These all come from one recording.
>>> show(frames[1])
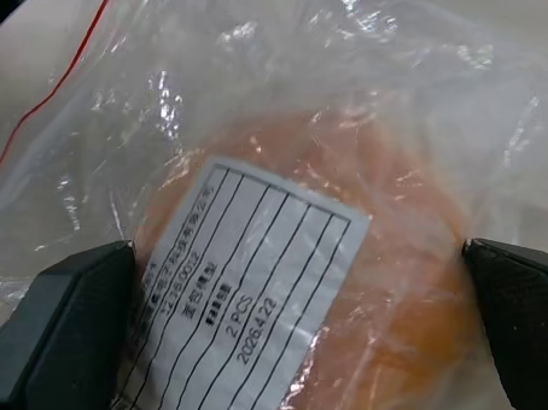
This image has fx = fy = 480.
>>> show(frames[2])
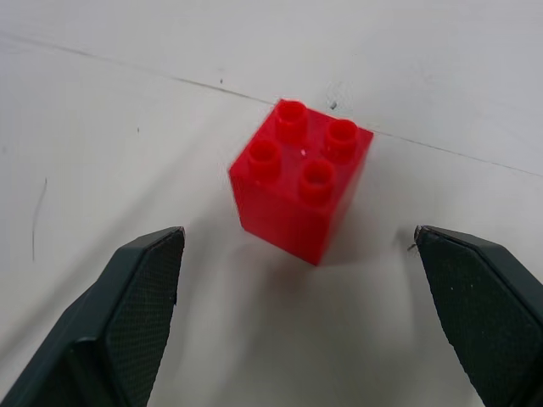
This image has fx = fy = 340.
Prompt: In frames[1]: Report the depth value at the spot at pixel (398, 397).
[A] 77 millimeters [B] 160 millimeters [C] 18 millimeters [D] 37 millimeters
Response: [A]

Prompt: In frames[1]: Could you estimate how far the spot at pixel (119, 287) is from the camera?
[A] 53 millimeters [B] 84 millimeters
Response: [B]

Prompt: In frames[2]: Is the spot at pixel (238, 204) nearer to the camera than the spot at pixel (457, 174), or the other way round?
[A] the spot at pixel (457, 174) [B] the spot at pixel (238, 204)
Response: [B]

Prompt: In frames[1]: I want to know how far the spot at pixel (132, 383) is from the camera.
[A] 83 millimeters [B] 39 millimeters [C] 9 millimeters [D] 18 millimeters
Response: [A]

